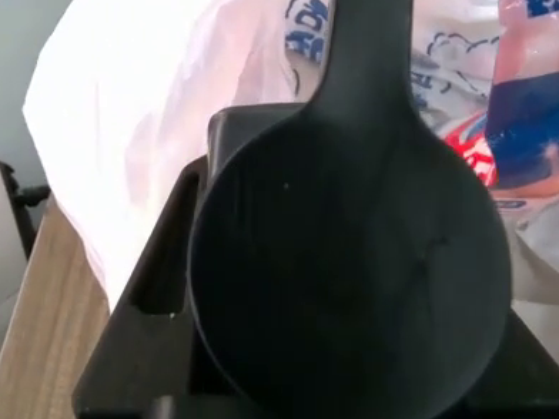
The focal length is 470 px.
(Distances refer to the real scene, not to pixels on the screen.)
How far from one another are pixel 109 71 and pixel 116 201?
48 millimetres

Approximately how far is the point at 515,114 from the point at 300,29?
0.168 meters

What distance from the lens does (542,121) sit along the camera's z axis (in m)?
0.126

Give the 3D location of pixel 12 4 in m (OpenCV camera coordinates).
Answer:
(-0.630, -0.483, 1.034)

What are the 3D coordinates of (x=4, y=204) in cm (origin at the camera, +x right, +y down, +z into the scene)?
(-42.1, -0.8, 68.4)

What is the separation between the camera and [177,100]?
0.159 meters

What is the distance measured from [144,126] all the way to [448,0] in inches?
7.66

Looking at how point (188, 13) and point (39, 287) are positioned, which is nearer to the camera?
point (188, 13)

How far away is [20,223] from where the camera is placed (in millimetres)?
703

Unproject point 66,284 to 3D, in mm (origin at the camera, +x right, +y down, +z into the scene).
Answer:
(-101, 35, 214)

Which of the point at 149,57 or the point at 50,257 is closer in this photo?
the point at 149,57

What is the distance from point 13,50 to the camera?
0.998 meters

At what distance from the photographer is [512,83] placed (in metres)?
0.119

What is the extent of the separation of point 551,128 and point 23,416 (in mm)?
226

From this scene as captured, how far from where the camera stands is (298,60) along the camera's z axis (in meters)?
0.271

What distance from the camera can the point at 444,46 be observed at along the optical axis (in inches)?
10.37

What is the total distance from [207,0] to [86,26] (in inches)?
1.89

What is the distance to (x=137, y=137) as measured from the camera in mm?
155

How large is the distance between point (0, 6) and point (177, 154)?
1163 mm

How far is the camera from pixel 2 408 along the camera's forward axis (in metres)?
0.197
